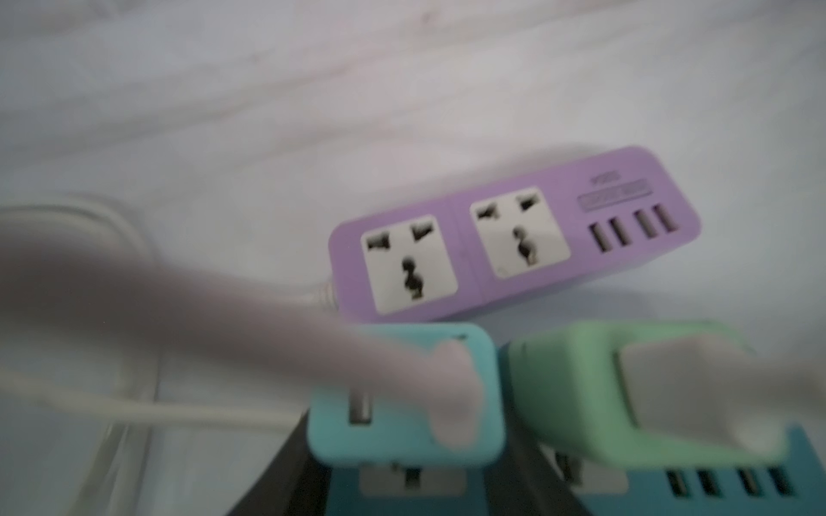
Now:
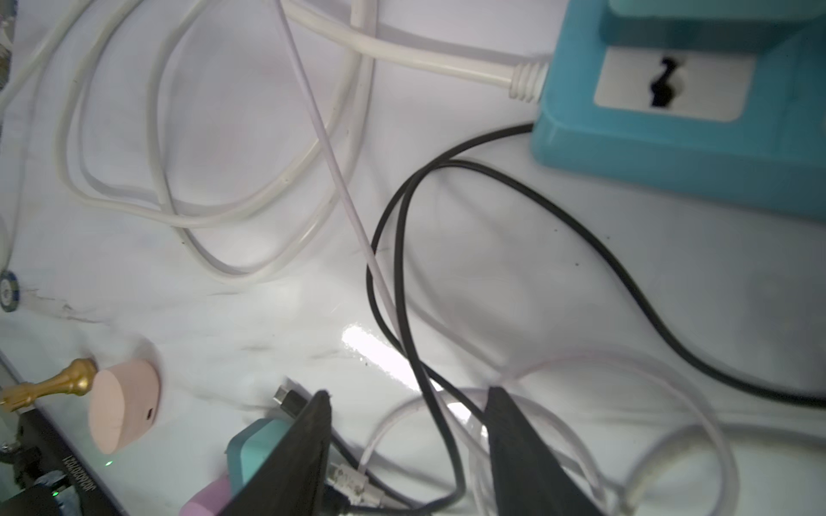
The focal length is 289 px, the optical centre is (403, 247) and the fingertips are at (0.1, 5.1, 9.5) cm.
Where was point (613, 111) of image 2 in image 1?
[376, 499]
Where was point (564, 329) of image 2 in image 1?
out of view
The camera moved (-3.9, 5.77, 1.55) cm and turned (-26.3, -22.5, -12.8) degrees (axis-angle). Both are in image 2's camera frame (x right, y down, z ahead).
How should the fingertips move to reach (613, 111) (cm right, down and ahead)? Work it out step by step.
Same point in image 1: (376, 499)
Lens distortion: small, but non-square pixels can throw off triangulation
Estimated depth ~ 8.4 cm
Right of the camera ~ 6.1 cm
Down from the camera ~ -3.7 cm
From the fingertips = (right, down, depth) - fingertips = (6.1, -3.7, 8.4) - (0.1, 5.1, 9.5) = (6.0, -8.8, -1.1) cm
Is that point where the fingertips would close? no
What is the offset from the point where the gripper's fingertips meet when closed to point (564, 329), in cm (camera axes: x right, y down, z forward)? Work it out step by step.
Same point in image 1: out of view, so can't triangulate
Estimated depth ~ 12.0 cm
Right of the camera ~ 6.7 cm
Down from the camera ~ 3.2 cm
From the fingertips = (right, down, depth) - fingertips = (6.7, 3.2, 12.0) - (0.1, 5.1, 9.5) = (6.6, -1.9, 2.5) cm
Is that point where the fingertips would close? no
